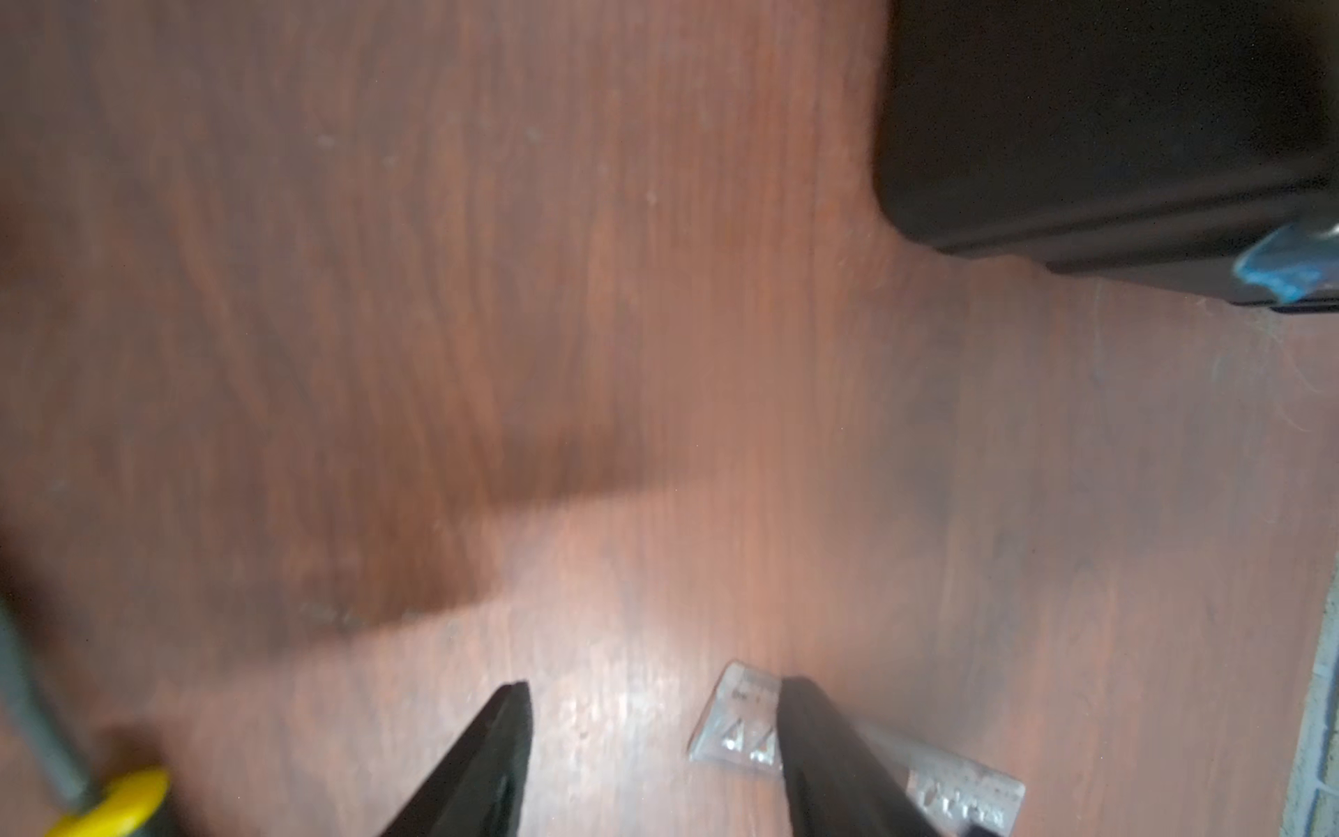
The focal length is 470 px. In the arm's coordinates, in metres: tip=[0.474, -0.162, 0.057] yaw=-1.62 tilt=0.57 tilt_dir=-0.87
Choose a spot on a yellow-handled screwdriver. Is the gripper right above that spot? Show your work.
Yellow-handled screwdriver: at (123, 809)
Where the gripper would land: (601, 603)
Offset right in the picture ≈ -0.094 m
Offset up in the picture ≈ -0.015 m
Picture right, in the arm's axes = (cos(yaw), sin(yaw)) = (cos(-1.62), sin(-1.62)) = (-0.049, -0.999)
Picture up, in the arm's axes = (-sin(yaw), cos(yaw)) = (0.999, -0.049)
Move = offset right · picture right + offset up · picture up = -0.094 · (-0.049, -0.999) + (-0.015) · (0.999, -0.049) = (-0.010, 0.095) m
Target = tip + move = (0.474, -0.162) + (-0.010, 0.095) = (0.464, -0.067) m
Length of the move = √((-0.010)² + 0.095²) = 0.096 m
Lined up (within 0.02 m)? 0.096 ≥ 0.02, so no
